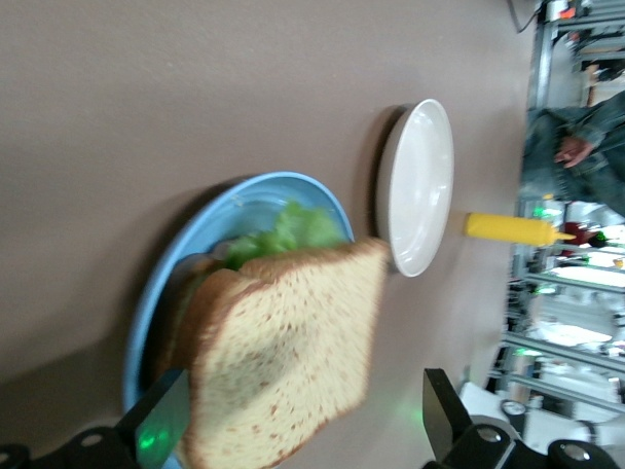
In the plane normal to the approach direction, the tool must move to align with the plate at (416, 170) by 11.2 centimeters right and 10.2 centimeters up.
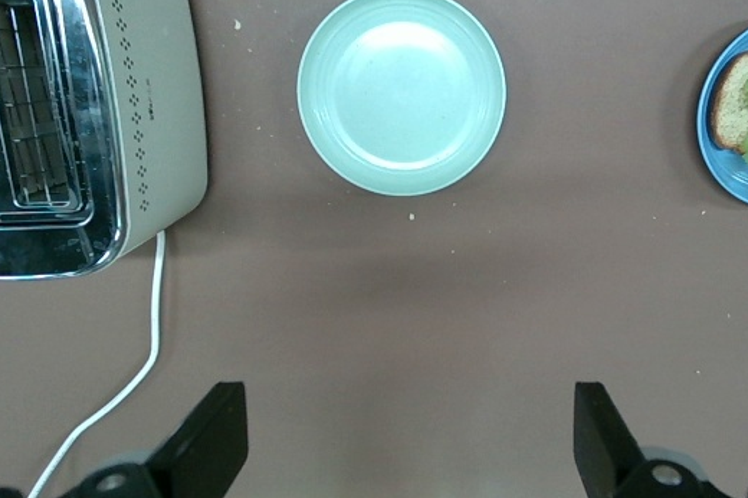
In the plane normal to the approach direction, the tool must move to align with the toaster at (95, 134) by 22.6 centimeters left and 7.6 centimeters up.
